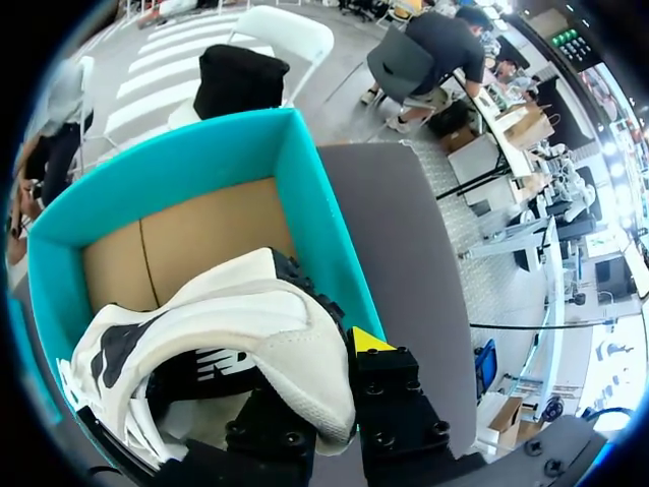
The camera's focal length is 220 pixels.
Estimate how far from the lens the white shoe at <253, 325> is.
approximately 2.7in
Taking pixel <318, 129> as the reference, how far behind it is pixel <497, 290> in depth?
approximately 15.1in
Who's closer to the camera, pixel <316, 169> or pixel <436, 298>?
pixel <316, 169>
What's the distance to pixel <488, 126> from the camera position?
approximately 32.8in
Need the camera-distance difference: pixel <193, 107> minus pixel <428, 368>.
approximately 10.6in
